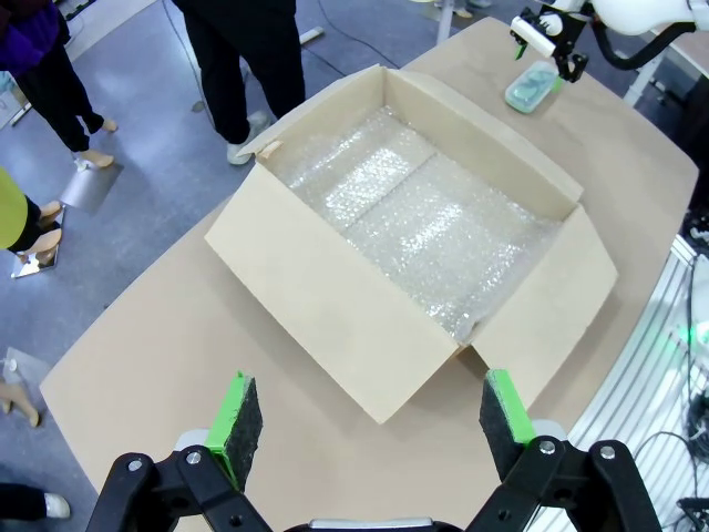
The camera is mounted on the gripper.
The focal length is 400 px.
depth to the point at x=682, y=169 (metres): 0.621
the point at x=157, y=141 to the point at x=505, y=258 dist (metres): 1.876
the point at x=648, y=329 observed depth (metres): 0.636
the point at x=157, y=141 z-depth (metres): 1.813
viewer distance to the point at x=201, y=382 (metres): 0.504
